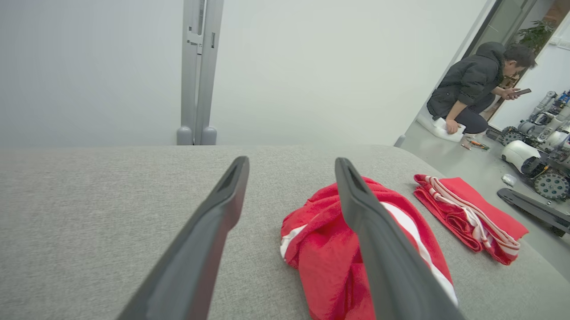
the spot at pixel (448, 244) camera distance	0.320 meters
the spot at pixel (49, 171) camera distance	0.241 meters
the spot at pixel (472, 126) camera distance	2.134 meters
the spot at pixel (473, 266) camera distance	0.301 meters
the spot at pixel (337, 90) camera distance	0.760 meters
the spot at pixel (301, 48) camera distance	0.618 meters
